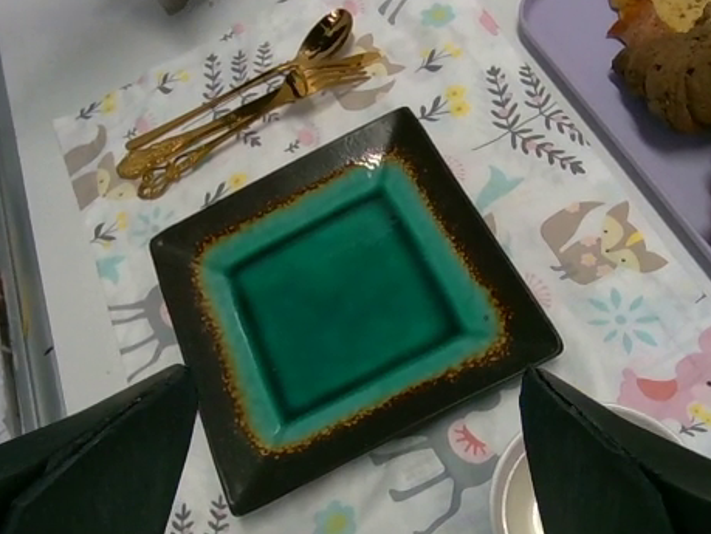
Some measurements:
distance camera the spot at pixel (143, 85) 0.540 metres from the camera.
distance camera the spot at pixel (409, 378) 0.350 metres from the camera.
distance camera the spot at pixel (307, 330) 0.386 metres from the camera.
distance camera the spot at pixel (326, 191) 0.424 metres from the camera.
distance camera the spot at pixel (220, 205) 0.432 metres from the camera.
